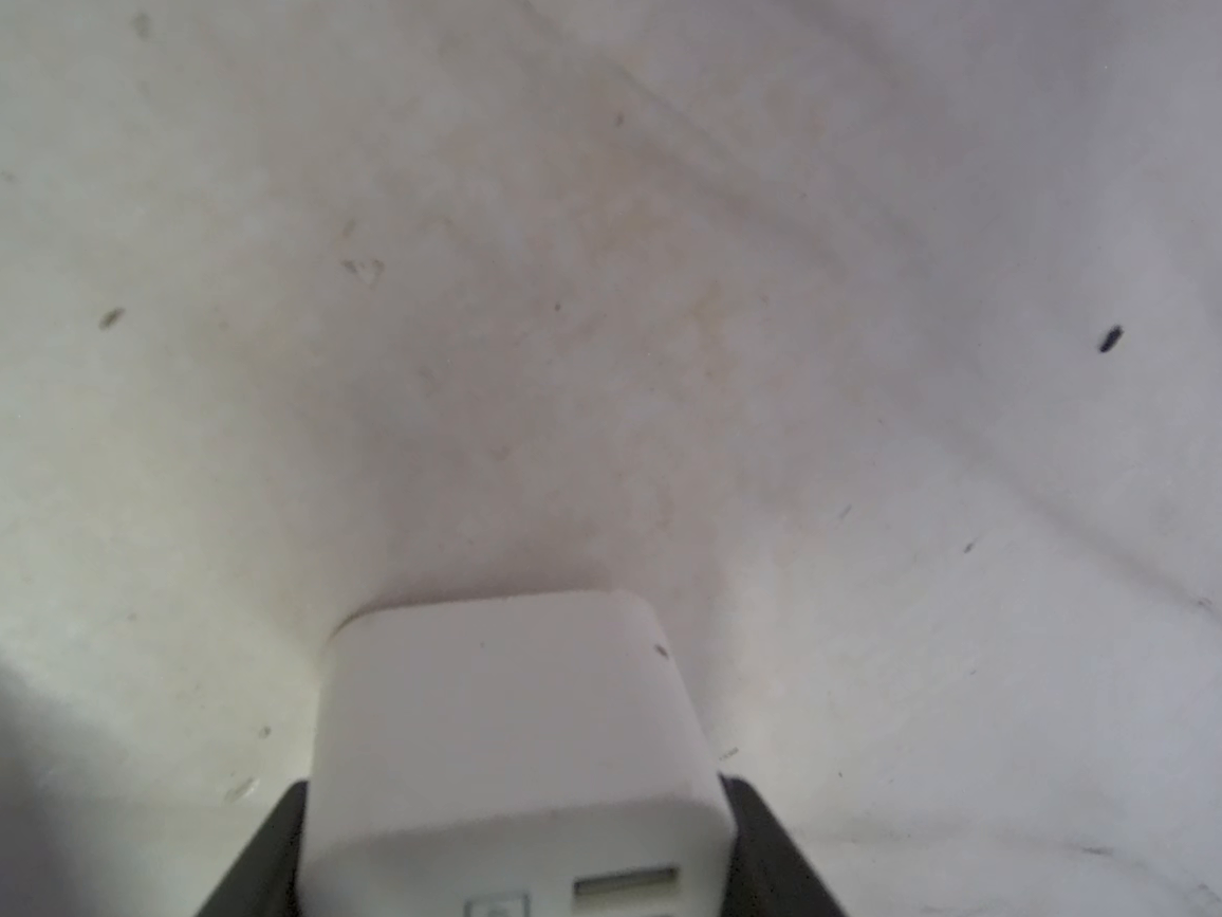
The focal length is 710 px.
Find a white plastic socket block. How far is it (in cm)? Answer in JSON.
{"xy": [521, 830], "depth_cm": 7.2}
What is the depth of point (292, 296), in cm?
7.8
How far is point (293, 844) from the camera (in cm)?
8.1
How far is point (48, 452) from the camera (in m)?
0.076
